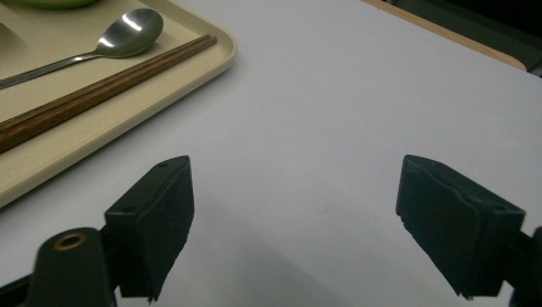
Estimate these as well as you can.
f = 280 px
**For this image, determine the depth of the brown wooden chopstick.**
0.136 m.

